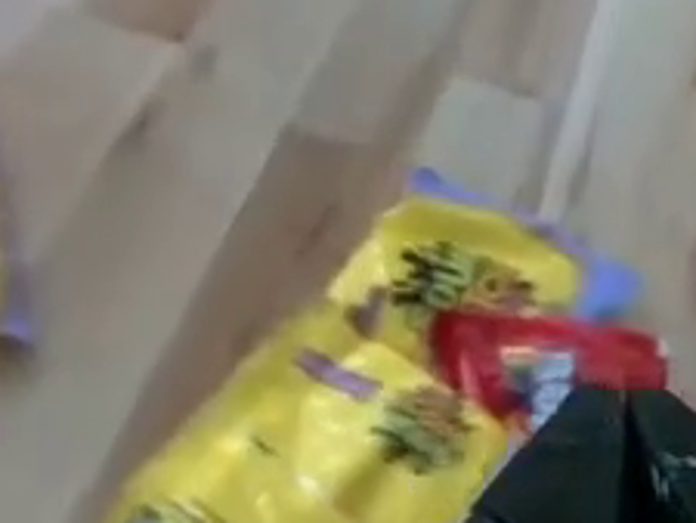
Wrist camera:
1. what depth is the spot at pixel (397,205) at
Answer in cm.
It's about 32 centimetres away.
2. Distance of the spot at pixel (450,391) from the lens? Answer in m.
0.26 metres.
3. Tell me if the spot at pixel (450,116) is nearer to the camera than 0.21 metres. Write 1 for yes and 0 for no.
0
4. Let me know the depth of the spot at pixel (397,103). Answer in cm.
Roughly 35 centimetres from the viewpoint.
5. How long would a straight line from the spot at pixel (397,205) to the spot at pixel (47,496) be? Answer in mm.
The distance is about 131 millimetres.
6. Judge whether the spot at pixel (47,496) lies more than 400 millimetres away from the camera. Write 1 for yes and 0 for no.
0
